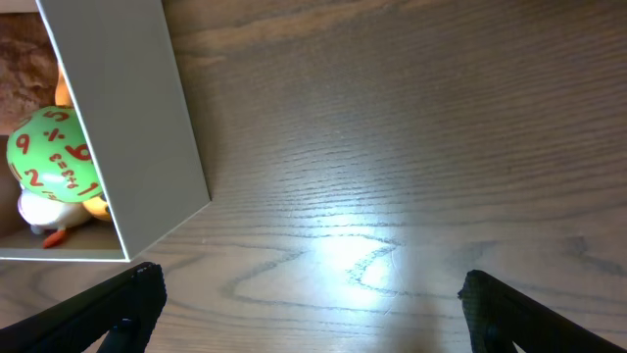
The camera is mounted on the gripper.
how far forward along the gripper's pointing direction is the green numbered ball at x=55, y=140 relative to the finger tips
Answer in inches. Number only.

4.6

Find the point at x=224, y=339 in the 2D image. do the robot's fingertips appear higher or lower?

higher

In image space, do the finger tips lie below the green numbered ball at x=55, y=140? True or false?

true

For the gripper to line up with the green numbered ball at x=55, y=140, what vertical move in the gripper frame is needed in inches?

0.3 up

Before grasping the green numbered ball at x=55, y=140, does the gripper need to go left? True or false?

true

